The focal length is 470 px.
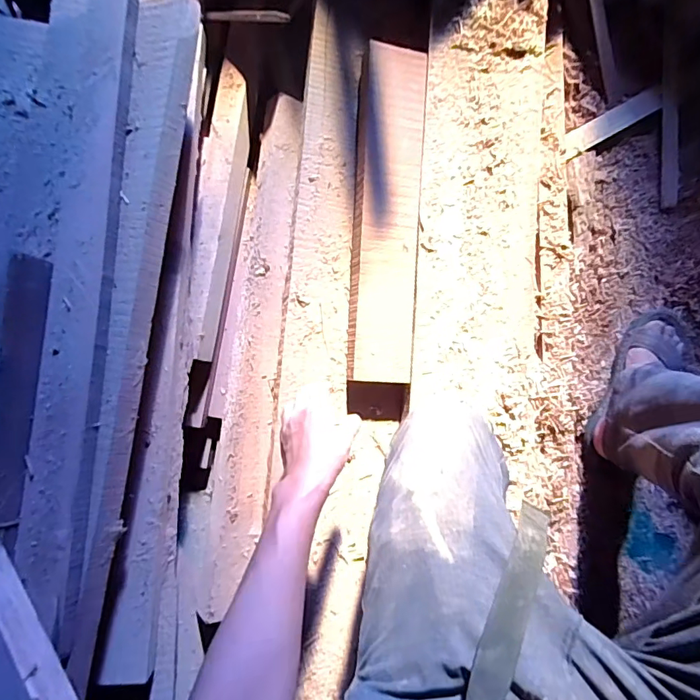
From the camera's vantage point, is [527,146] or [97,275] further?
[527,146]

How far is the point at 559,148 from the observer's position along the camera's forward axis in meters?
0.81

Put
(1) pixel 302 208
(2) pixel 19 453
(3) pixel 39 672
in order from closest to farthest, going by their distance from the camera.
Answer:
(3) pixel 39 672 → (2) pixel 19 453 → (1) pixel 302 208

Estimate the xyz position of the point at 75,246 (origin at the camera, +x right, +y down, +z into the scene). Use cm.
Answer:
(-36.2, -13.6, 61.8)

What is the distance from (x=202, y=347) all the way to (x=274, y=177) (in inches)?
11.71

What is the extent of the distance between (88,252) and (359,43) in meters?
0.53

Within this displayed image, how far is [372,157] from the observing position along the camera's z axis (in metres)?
0.70

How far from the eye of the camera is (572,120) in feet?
2.76

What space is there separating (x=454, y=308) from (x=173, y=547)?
54.8 cm

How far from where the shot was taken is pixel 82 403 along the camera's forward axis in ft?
1.90

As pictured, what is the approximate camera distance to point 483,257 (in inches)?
28.21

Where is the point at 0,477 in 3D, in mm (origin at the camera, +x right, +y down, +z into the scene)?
(-413, 151, 555)

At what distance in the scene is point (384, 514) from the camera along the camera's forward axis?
0.54 metres

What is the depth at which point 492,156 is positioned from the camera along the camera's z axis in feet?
2.38

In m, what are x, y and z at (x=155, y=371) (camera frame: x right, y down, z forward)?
(-0.281, 0.031, 0.678)

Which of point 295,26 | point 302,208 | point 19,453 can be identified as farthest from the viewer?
point 295,26

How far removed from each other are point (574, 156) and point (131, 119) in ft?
2.33

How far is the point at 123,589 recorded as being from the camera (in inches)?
24.87

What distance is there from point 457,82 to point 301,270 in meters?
0.38

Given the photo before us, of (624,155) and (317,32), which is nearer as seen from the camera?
(317,32)

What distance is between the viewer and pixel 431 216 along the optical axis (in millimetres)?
718

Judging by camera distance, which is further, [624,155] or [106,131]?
[624,155]

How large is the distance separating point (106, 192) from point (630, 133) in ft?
2.83
